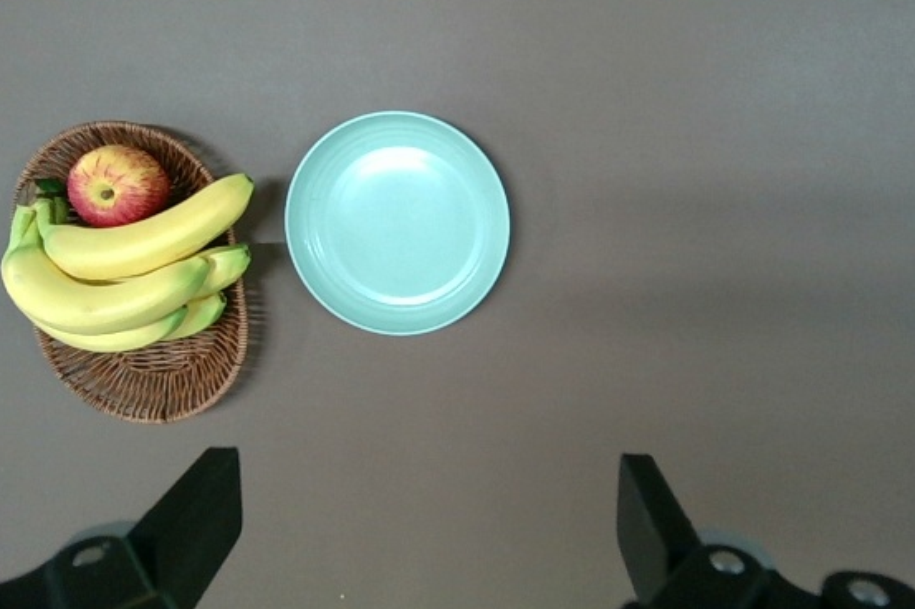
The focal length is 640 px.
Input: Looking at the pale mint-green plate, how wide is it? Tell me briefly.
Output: Best guess: 19.7cm.
